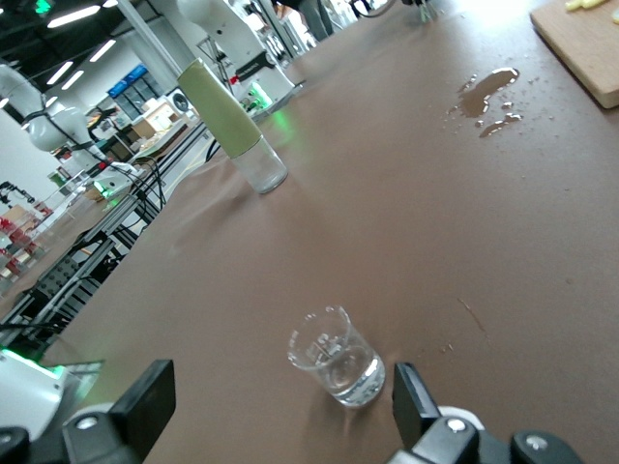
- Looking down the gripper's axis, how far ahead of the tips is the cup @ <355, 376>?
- 8.5cm.
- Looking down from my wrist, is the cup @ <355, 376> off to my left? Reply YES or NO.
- NO.
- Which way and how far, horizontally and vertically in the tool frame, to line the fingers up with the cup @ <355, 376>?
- Right 4.1cm, then down 4.8cm.
